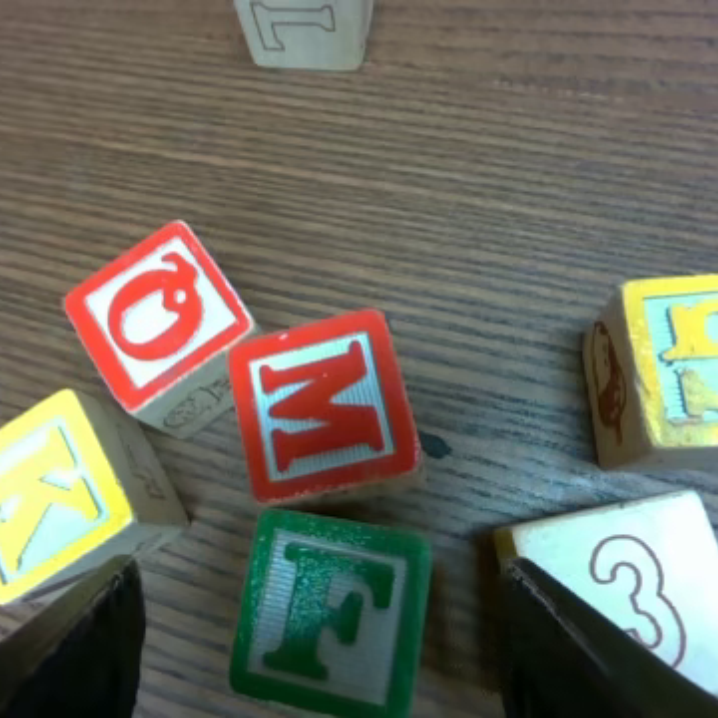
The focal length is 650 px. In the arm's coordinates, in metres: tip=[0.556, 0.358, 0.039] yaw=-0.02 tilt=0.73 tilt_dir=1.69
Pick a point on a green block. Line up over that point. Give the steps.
Green block: pixel (328, 645)
Going straight down, the gripper lands at: (323, 589)
Offset right in the image ≈ 0.001 m
Offset up in the image ≈ -0.008 m
Image right, in the arm's axes = (cos(yaw), sin(yaw)) = (cos(-0.02), sin(-0.02)) = (1.000, -0.020)
Image up, in the arm's axes = (-sin(yaw), cos(yaw)) = (0.020, 1.000)
Move = offset right × image right + offset up × image up = 0.001 × (1.000, -0.020) + (-0.008) × (0.020, 1.000) = (0.001, -0.008) m
Target = tip + move = (0.556, 0.358) + (0.001, -0.008) = (0.557, 0.350) m
Length of the move = √(0.001² + (-0.008)²) = 0.008 m
Lined up before moving (within 0.02 m)? 0.008 < 0.02, so yes
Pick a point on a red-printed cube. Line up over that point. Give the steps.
Red-printed cube: pixel (158, 316)
Going straight down, the gripper lands at: (323, 589)
Offset right in the image ≈ -0.032 m
Offset up in the image ≈ 0.049 m
Image right, in the arm's axes = (cos(yaw), sin(yaw)) = (cos(-0.02), sin(-0.02)) = (1.000, -0.020)
Image up, in the arm's axes = (-sin(yaw), cos(yaw)) = (0.020, 1.000)
Move = offset right × image right + offset up × image up = -0.032 × (1.000, -0.020) + 0.049 × (0.020, 1.000) = (-0.031, 0.050) m
Target = tip + move = (0.556, 0.358) + (-0.031, 0.050) = (0.525, 0.408) m
Length of the move = √((-0.031)² + 0.050²) = 0.059 m
Lined up before moving (within 0.02 m)? 0.059 ≥ 0.02, so no
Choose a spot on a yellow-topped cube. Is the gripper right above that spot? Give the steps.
Yellow-topped cube: pixel (709, 387)
Going straight down, the gripper lands at: (323, 589)
Offset right in the image ≈ 0.064 m
Offset up in the image ≈ 0.032 m
Image right, in the arm's axes = (cos(yaw), sin(yaw)) = (cos(-0.02), sin(-0.02)) = (1.000, -0.020)
Image up, in the arm's axes = (-sin(yaw), cos(yaw)) = (0.020, 1.000)
Move = offset right × image right + offset up × image up = 0.064 × (1.000, -0.020) + 0.032 × (0.020, 1.000) = (0.065, 0.031) m
Target = tip + move = (0.556, 0.358) + (0.065, 0.031) = (0.621, 0.389) m
Length of the move = √(0.065² + 0.031²) = 0.072 m
Lined up (within 0.02 m)? 0.072 ≥ 0.02, so no
